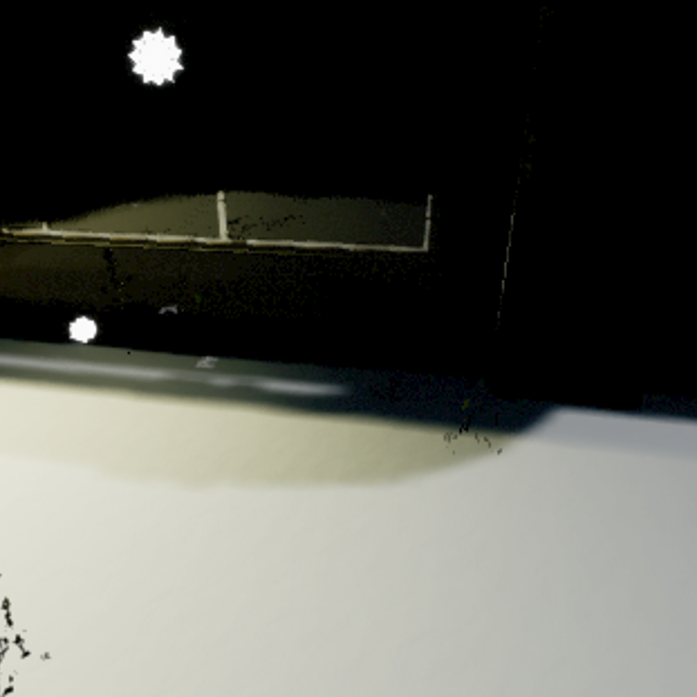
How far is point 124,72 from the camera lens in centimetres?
491

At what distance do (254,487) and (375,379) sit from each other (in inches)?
59.5

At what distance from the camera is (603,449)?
15.7ft

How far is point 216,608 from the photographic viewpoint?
3.50 metres

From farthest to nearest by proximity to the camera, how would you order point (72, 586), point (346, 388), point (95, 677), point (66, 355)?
point (66, 355)
point (346, 388)
point (72, 586)
point (95, 677)

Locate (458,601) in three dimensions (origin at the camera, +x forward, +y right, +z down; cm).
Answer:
(362, 53, 128)

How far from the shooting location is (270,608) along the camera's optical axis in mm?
3513

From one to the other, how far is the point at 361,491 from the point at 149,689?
1.71 metres

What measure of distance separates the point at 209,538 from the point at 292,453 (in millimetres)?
908

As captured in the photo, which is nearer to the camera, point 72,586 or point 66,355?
point 72,586

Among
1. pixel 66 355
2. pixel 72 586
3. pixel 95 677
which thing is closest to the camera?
pixel 95 677

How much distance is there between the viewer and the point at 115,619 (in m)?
3.41

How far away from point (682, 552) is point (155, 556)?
2.82 metres

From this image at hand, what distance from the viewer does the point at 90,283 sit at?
18.4 ft

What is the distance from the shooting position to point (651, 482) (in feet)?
14.7

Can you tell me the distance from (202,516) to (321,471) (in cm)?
82

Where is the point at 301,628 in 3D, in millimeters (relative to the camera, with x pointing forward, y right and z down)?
(3424, -243, 1380)

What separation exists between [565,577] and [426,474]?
102 centimetres

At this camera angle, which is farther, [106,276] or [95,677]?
[106,276]

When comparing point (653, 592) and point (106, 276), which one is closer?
point (653, 592)

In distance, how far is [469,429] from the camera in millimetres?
4935

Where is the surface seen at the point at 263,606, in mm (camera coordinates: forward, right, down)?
(3526, -444, 1315)

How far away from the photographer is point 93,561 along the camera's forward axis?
3.74 metres
